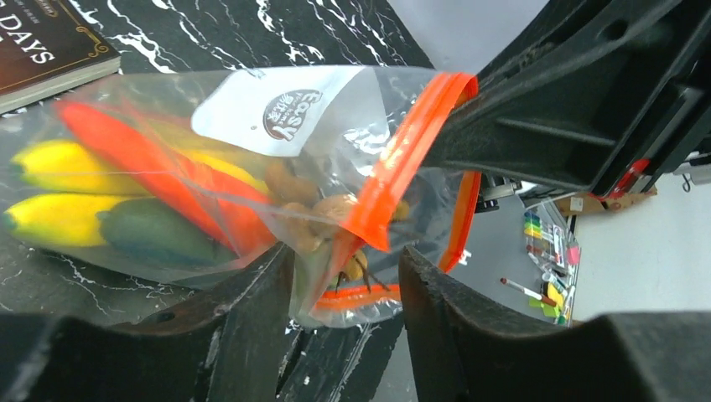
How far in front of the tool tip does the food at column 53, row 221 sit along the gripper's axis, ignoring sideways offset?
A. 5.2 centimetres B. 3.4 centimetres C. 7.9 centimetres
A.
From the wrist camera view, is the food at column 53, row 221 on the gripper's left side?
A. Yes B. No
A.
